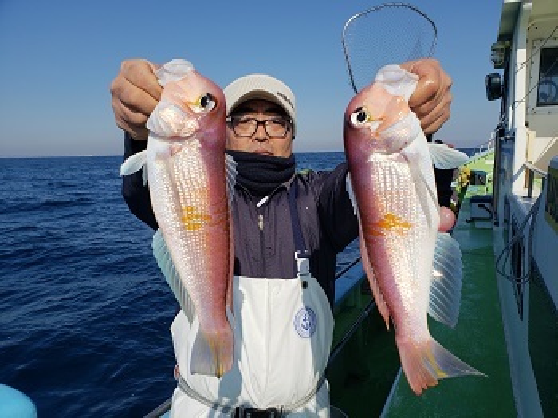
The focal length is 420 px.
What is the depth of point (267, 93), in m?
0.93
